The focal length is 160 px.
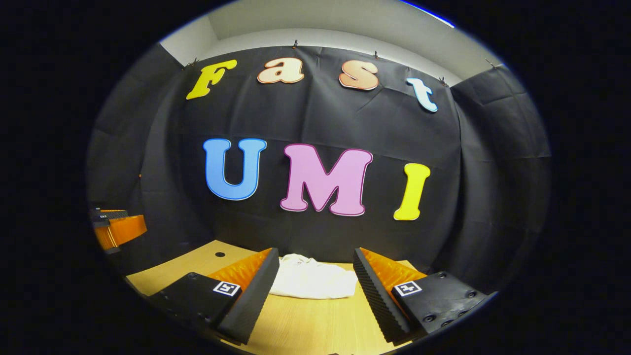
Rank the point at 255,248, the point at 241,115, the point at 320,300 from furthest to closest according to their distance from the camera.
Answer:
the point at 255,248, the point at 241,115, the point at 320,300

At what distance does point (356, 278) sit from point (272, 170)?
0.649 meters

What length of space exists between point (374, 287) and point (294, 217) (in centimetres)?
63.7

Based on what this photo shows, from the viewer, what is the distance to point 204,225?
0.636 meters

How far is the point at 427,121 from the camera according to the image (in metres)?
0.674

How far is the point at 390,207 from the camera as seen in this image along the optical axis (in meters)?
0.679

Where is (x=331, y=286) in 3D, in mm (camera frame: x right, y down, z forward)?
(58, 462, 482)

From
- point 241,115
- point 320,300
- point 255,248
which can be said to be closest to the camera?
point 320,300

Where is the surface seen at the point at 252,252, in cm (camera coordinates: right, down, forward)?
(-34.4, 43.2, 72.2)

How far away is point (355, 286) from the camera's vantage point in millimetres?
488

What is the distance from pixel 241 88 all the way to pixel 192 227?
84.5 centimetres

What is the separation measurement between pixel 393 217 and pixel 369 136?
44.9cm

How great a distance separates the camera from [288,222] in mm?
685

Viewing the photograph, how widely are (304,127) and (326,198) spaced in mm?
372

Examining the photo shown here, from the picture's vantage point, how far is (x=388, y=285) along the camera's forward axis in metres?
0.068

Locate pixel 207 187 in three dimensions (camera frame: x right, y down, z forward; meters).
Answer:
(-0.528, 0.031, 0.631)

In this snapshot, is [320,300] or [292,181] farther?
[292,181]

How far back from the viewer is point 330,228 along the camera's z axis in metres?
0.686

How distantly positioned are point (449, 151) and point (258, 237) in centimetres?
120.0

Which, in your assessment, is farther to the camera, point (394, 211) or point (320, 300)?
point (394, 211)

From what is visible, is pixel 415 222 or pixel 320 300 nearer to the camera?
pixel 320 300

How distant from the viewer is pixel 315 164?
0.656 metres

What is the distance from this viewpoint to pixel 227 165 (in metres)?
0.613
